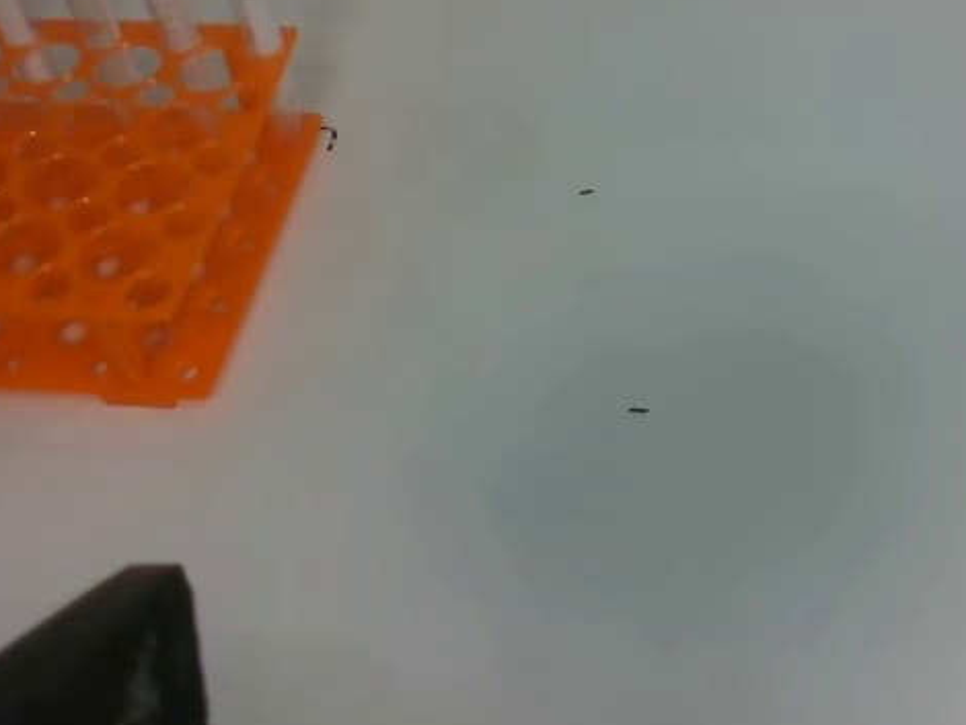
Input: Is the orange rack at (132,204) less than 1000 mm from where the fingers end?
Output: Yes
